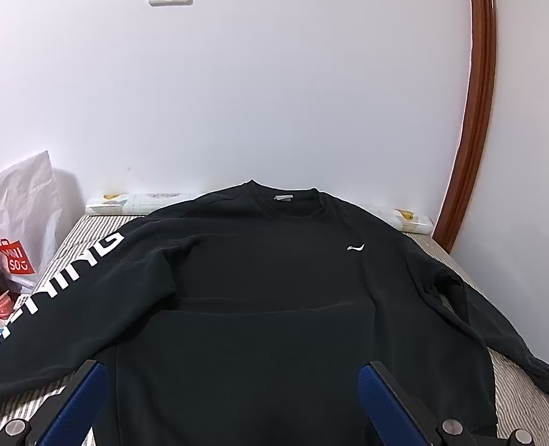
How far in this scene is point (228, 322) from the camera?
14.02 inches

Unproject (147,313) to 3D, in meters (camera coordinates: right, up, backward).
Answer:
(-0.164, -0.115, -0.347)

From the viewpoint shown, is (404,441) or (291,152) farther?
(291,152)

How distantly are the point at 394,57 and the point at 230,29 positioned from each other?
40.4 cm

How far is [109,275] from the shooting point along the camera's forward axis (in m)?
0.40

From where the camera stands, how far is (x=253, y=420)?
0.24 m

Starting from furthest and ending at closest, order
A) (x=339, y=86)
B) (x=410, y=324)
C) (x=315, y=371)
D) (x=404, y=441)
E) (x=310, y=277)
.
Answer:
(x=339, y=86)
(x=310, y=277)
(x=410, y=324)
(x=315, y=371)
(x=404, y=441)

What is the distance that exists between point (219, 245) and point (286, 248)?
0.12 meters

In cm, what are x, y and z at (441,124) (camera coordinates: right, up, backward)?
(49.1, 30.5, -73.8)

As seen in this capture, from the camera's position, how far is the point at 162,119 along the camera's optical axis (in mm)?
594

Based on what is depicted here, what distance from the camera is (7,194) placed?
0.42 m

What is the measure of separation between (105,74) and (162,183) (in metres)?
0.30

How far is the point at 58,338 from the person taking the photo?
284mm

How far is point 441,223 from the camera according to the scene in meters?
0.87

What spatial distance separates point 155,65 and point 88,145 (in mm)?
236

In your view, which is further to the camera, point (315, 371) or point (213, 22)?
point (213, 22)

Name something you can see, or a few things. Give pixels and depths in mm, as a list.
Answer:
- black sweatshirt (252, 329): 350 mm
- white Miniso bag (20, 227): 457 mm
- plain white wall (238, 86): 603 mm

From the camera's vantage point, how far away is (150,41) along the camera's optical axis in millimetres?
510
